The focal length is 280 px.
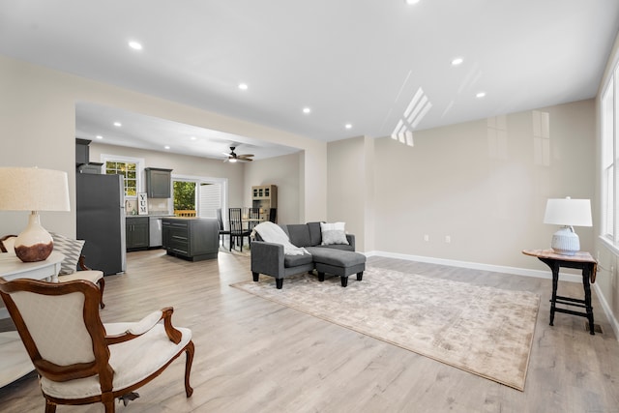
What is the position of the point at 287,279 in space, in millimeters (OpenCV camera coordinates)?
(-348, 1161, 4477)

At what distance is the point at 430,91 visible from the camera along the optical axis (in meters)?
4.07

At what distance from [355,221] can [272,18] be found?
4763 mm

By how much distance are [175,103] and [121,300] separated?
306 cm

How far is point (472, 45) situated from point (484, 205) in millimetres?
3238

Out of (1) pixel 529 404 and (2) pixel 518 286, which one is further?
(2) pixel 518 286

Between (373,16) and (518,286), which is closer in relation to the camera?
(373,16)

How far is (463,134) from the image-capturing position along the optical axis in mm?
5449

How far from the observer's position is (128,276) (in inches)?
183

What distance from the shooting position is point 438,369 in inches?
79.8

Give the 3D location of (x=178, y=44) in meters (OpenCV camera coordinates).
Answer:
(-1.37, -1.69, 2.92)

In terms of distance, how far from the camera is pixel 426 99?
4.35 m

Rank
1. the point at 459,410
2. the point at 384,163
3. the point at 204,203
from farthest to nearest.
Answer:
the point at 204,203
the point at 384,163
the point at 459,410

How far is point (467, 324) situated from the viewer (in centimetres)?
278

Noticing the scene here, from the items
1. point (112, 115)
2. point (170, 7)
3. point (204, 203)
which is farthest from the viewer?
point (204, 203)

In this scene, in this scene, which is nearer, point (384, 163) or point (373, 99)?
point (373, 99)

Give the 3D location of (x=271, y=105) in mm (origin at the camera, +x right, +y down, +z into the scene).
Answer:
(-637, -1676, 4660)

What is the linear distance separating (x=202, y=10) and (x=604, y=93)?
4635 mm

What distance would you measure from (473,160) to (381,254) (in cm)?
277

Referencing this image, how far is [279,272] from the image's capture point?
3873 mm

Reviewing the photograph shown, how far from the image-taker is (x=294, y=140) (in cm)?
654

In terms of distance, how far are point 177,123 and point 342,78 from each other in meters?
2.86

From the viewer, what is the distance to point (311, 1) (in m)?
2.29
